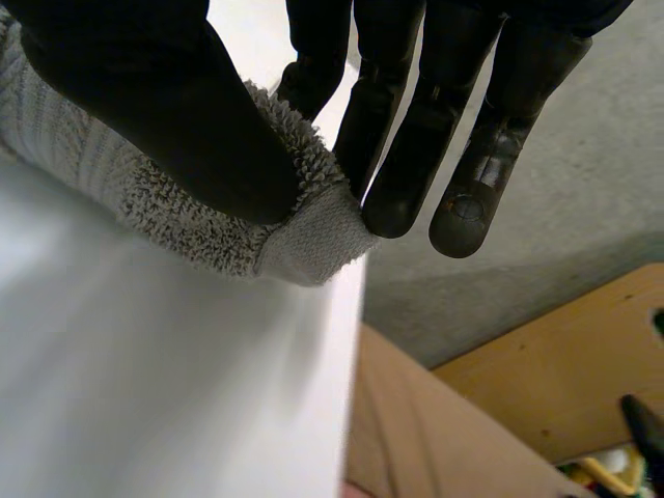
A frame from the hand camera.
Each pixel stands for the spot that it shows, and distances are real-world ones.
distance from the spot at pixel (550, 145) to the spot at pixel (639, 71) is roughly 14.5 centimeters
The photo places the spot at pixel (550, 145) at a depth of 66.0 centimeters.
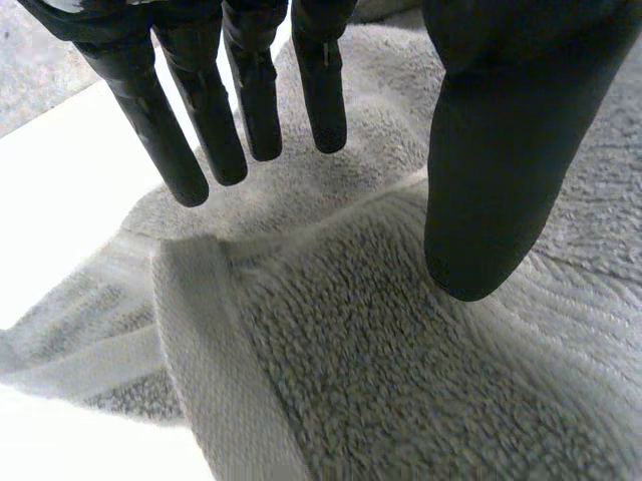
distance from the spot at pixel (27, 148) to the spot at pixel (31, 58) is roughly 15.4 centimeters
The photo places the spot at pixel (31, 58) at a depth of 55.2 centimeters.
